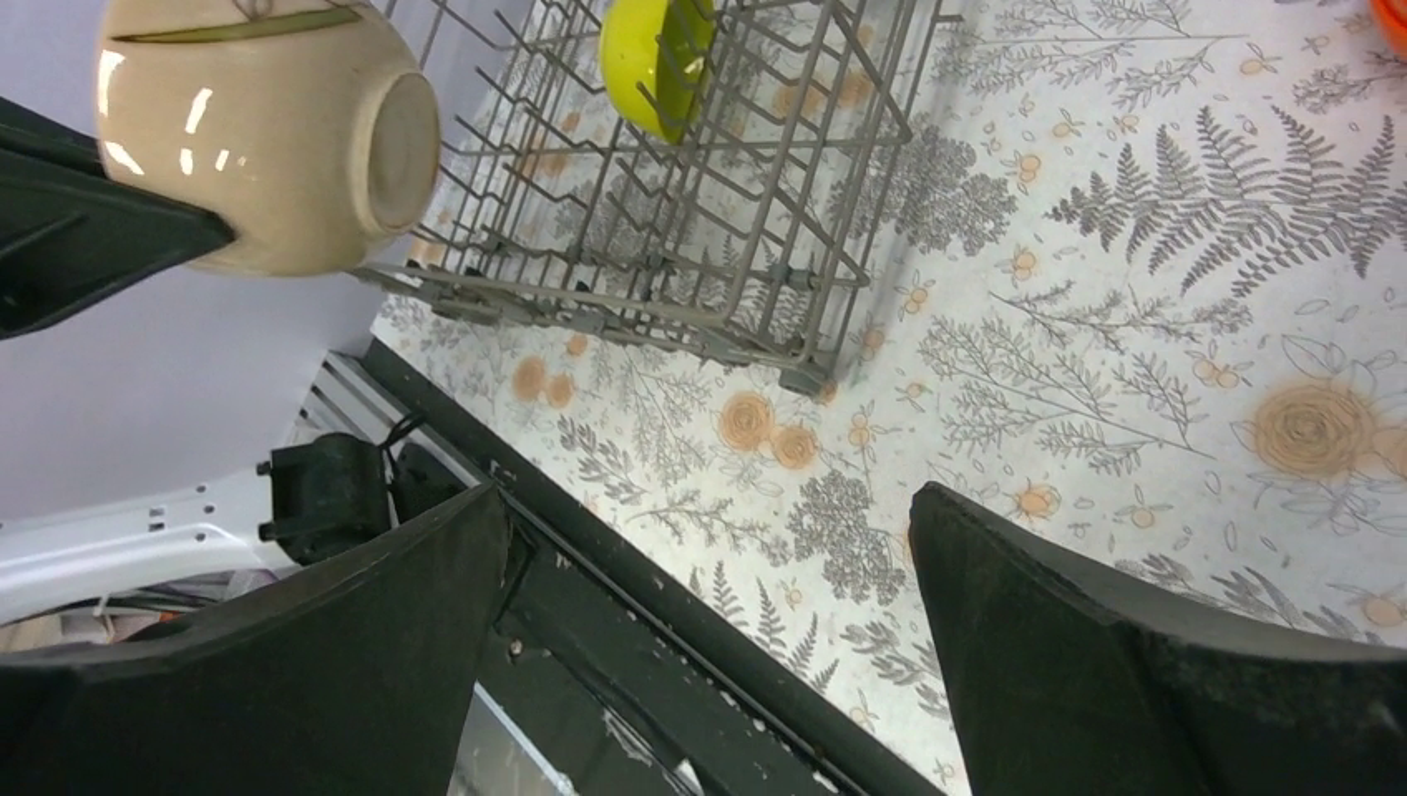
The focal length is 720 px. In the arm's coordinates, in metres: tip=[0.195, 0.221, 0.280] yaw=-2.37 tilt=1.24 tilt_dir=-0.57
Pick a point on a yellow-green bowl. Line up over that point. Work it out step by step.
Yellow-green bowl: pixel (666, 32)
Going straight down, the gripper lands at: (1002, 569)
Gap right in the image: about -0.138 m
Gap up in the image: about 0.324 m
Image right, in the arm's axes = (cos(yaw), sin(yaw)) = (cos(-2.37), sin(-2.37)) = (-0.717, -0.697)
Image up, in the arm's axes = (-sin(yaw), cos(yaw)) = (0.697, -0.717)
Move = gap right * image right + gap up * image up = -0.138 * (-0.717, -0.697) + 0.324 * (0.697, -0.717) = (0.325, -0.136) m
New position = tip + move = (0.195, 0.221) + (0.325, -0.136) = (0.520, 0.085) m
Length of the move = sqrt(0.325^2 + (-0.136)^2) = 0.352 m
Lined up before moving (within 0.02 m)? 0.352 >= 0.02, so no
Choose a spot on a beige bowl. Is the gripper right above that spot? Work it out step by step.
Beige bowl: pixel (271, 111)
Going straight down, the gripper lands at: (1002, 569)
Gap right in the image: about -0.123 m
Gap up in the image: about 0.119 m
Image right, in the arm's axes = (cos(yaw), sin(yaw)) = (cos(-2.37), sin(-2.37)) = (-0.717, -0.697)
Image up, in the arm's axes = (-sin(yaw), cos(yaw)) = (0.697, -0.717)
Move = gap right * image right + gap up * image up = -0.123 * (-0.717, -0.697) + 0.119 * (0.697, -0.717) = (0.171, 0.000) m
New position = tip + move = (0.195, 0.221) + (0.171, 0.000) = (0.366, 0.221) m
Length of the move = sqrt(0.171^2 + 0.000^2) = 0.171 m
Lined up (within 0.02 m)? 0.171 >= 0.02, so no
